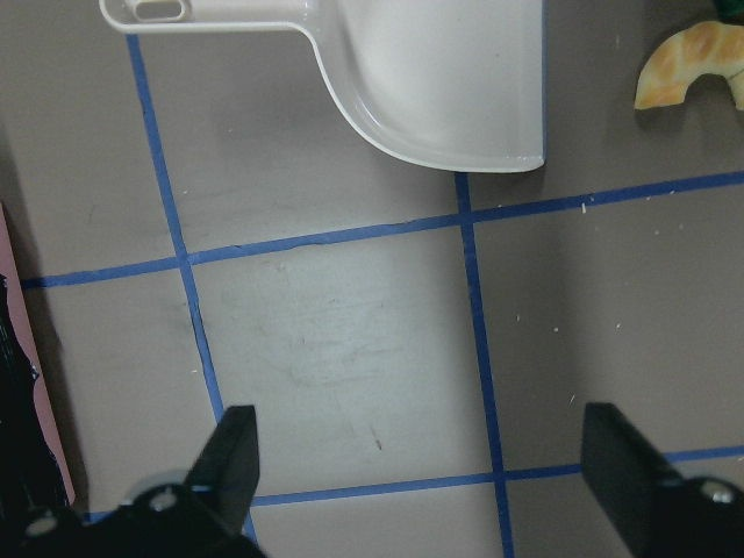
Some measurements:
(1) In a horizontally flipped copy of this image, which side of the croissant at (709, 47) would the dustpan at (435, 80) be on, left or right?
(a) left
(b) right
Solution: b
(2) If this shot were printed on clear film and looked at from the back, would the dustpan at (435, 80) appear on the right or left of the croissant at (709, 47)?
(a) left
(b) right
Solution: b
